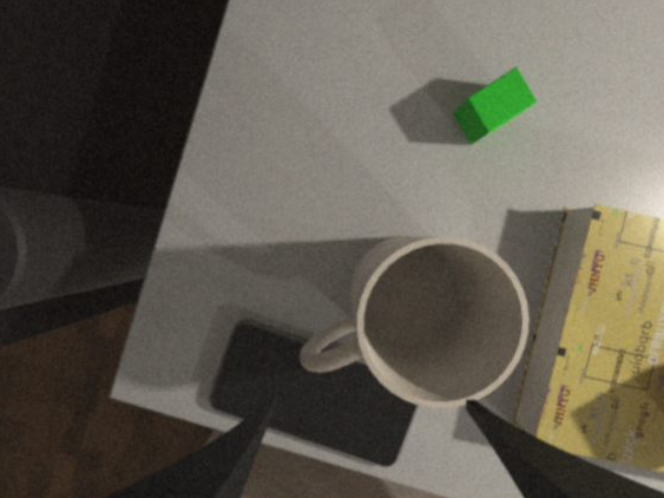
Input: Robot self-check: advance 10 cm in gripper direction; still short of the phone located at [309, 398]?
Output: yes
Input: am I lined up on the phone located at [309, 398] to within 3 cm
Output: no
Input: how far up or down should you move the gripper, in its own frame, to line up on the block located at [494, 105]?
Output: 15.1 cm up
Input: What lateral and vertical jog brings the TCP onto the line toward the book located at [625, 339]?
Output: 17.3 cm right and 0.2 cm up
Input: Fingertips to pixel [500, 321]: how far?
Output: approximately 9.5 cm
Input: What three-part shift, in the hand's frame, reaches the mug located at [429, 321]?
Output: 5.1 cm right, 0.9 cm up and 13.5 cm forward
